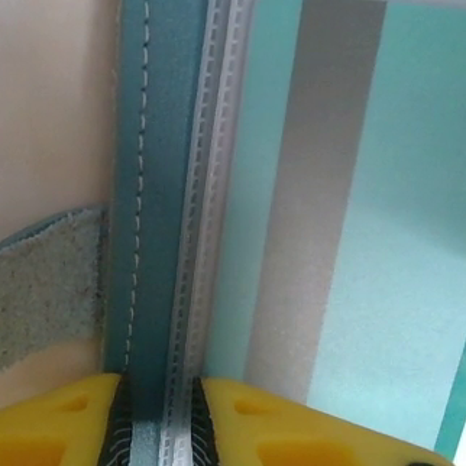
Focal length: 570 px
From the camera's perspective on the wrist, up or down to point at the teal-green credit card @ (429, 207)? -> Up.
tcp to the card holder @ (168, 61) along the approach axis, how far
A rough figure will do. Spell it out. -> Eight millimetres.
Sideways move to line up with the teal-green credit card @ (429, 207), please. A rough figure will do. Spell it out. -> Right forty-three millimetres.
how to center the jaws on the card holder @ (168, 61)? left or right, up or down, how much
A rough figure will do. Spell it out. -> Right one millimetre, up fifty-four millimetres.
How far must you still advance to be level with the teal-green credit card @ (429, 207)? A rough figure will do. Spell it out. -> Thirteen millimetres.
